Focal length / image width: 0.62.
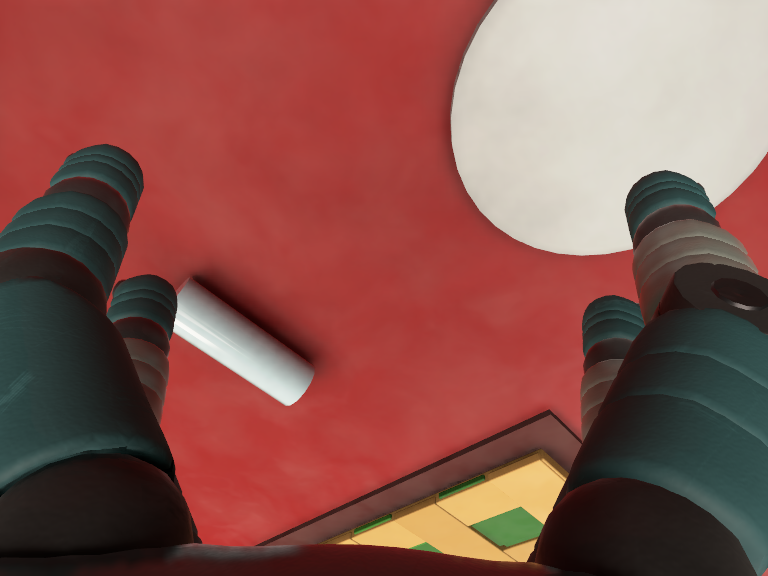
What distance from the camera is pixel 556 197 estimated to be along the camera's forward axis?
0.191 metres

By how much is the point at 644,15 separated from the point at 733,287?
12.3 centimetres

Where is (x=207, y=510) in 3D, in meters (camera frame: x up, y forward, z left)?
(-0.173, 0.373, 0.137)

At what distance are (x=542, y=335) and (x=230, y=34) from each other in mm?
195

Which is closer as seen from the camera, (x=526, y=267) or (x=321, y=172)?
(x=321, y=172)

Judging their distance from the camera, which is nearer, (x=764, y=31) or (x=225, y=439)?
(x=764, y=31)

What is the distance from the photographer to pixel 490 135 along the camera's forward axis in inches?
7.06

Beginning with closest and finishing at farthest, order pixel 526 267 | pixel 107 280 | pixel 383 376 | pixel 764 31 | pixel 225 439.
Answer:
pixel 107 280 < pixel 764 31 < pixel 526 267 < pixel 383 376 < pixel 225 439

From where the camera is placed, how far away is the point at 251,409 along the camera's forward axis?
298mm

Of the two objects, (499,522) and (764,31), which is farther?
(499,522)

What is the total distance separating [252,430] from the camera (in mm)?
311

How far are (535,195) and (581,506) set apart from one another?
0.162 metres

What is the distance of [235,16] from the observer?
0.172m

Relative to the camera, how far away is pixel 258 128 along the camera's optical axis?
19.5 cm

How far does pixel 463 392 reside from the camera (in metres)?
0.276

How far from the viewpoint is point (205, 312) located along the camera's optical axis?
229mm

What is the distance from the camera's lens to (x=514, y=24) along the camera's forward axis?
0.519 ft

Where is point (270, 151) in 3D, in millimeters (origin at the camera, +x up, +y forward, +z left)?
(57, 200, 47)

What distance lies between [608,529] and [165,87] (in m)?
0.205

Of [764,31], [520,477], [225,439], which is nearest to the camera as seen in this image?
[764,31]

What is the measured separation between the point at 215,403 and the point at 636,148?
0.262 m

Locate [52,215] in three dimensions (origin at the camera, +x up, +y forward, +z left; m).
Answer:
(0.012, 0.082, 0.056)

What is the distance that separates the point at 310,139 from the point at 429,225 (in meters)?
0.063
